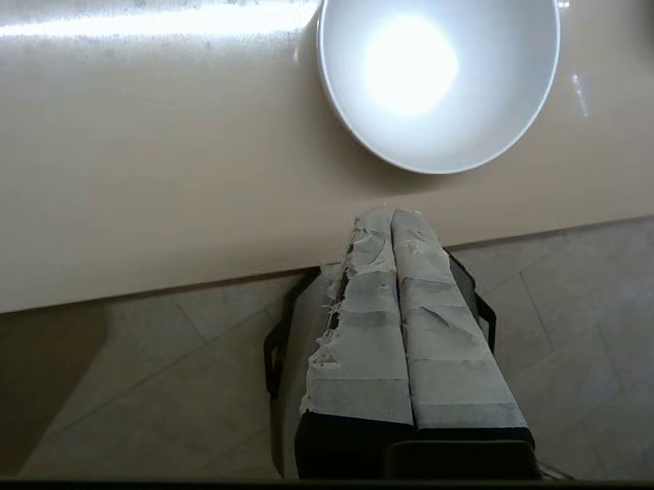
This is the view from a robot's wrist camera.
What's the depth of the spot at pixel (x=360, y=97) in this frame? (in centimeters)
23.9 centimeters
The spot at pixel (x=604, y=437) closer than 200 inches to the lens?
yes
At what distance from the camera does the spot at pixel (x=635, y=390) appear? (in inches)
62.0 inches
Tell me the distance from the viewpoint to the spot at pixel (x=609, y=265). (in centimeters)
139.4 centimeters
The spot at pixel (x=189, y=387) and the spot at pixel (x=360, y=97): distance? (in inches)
47.1 inches
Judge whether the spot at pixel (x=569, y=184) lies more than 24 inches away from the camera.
no
